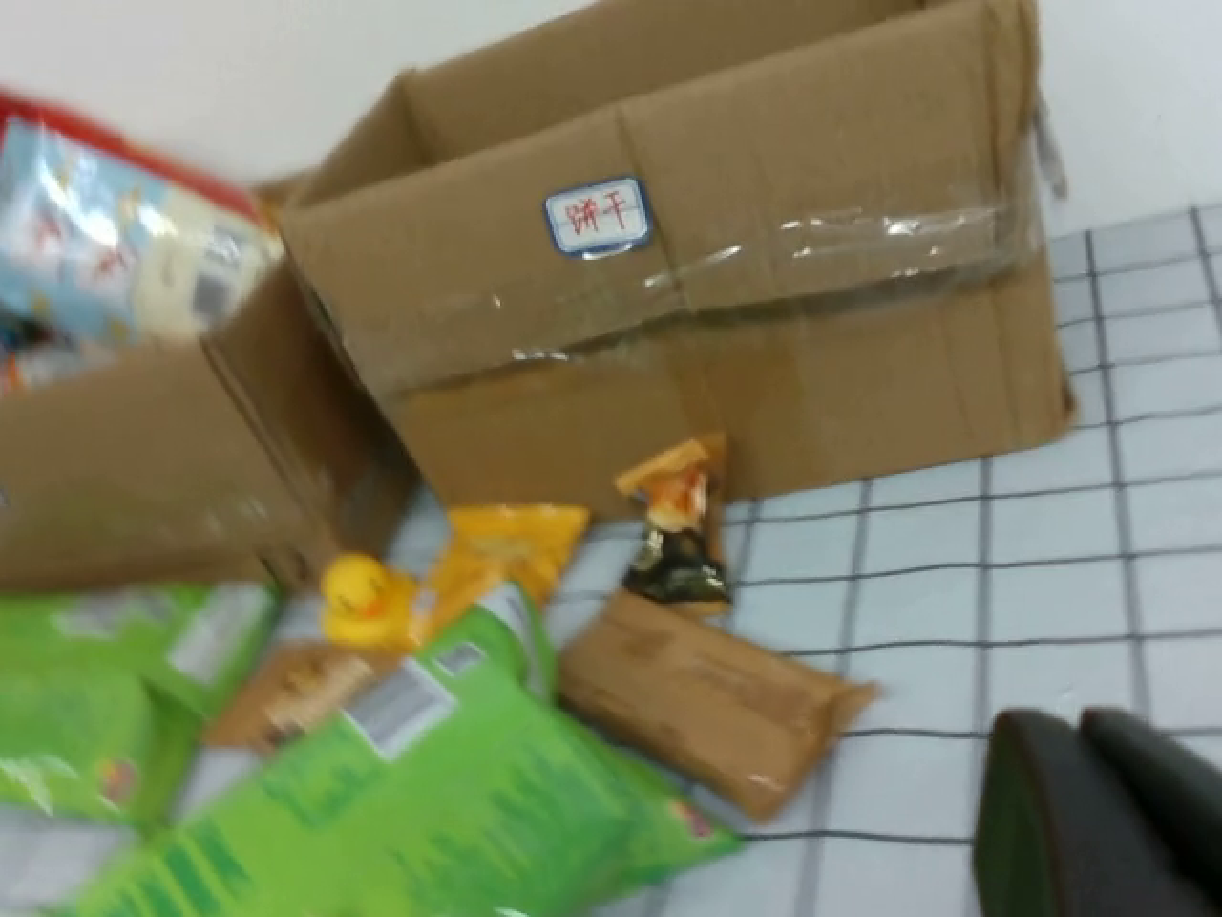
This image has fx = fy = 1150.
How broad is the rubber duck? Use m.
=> 0.038
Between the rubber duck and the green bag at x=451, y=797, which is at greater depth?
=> rubber duck
